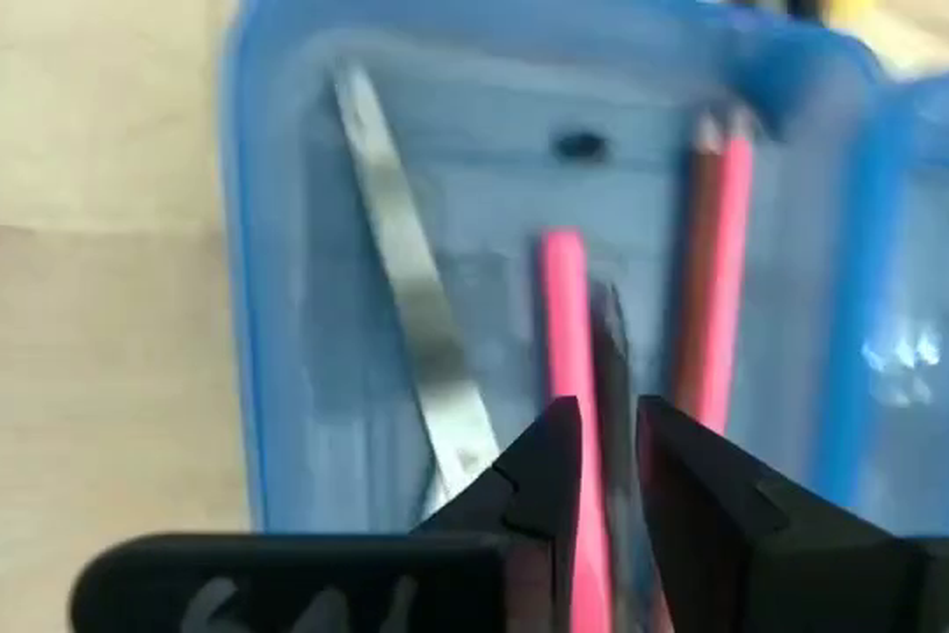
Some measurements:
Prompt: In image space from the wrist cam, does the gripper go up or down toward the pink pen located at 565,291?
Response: up

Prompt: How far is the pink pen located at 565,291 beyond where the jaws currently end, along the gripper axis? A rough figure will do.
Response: 3 cm

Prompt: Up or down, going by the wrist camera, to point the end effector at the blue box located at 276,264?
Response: up

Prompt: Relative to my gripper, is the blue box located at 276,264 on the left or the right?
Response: left

